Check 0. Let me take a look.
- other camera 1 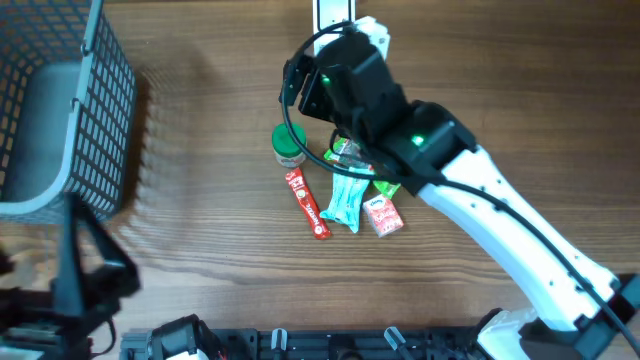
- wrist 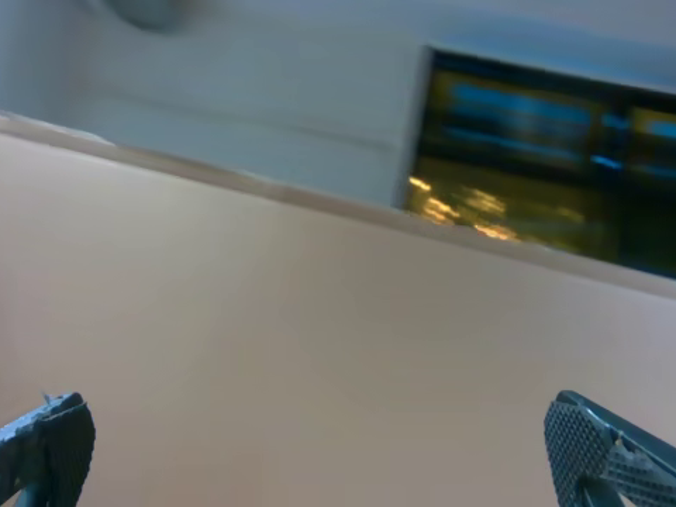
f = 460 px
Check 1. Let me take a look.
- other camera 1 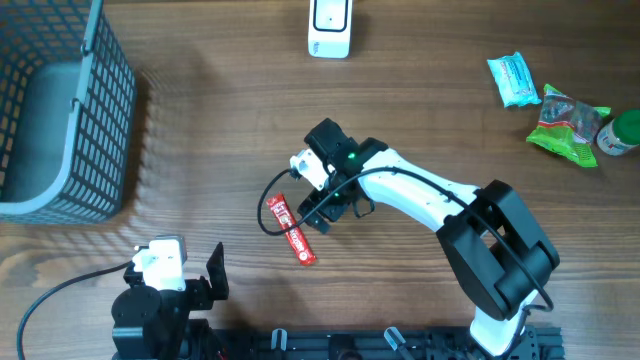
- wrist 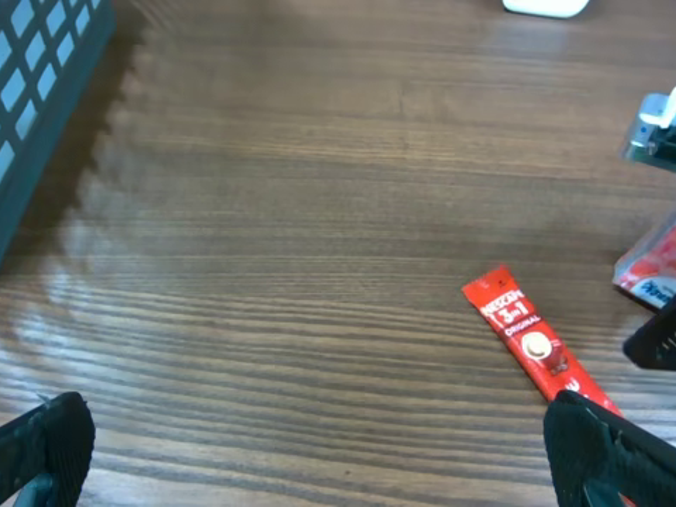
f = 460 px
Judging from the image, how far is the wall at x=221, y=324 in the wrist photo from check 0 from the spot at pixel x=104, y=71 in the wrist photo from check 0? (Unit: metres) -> About 2.62 m, straight-line.
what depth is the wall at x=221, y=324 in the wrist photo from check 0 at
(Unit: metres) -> Depth: 0.74 m.
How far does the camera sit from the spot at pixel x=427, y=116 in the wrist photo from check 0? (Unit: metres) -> Around 2.68 m.
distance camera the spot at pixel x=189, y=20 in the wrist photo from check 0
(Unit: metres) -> About 2.74 m from the camera.
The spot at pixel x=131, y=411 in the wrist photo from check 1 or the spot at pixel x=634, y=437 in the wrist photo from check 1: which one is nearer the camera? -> Closer: the spot at pixel x=634, y=437 in the wrist photo from check 1
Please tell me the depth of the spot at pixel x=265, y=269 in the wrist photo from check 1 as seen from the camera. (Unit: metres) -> Maybe 0.29 m.
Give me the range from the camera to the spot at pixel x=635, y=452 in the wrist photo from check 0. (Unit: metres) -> It's 0.07 m away.
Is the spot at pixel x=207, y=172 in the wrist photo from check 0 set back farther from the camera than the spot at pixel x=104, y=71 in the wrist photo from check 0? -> No.
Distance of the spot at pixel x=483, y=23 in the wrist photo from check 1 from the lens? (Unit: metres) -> Looks like 0.47 m.
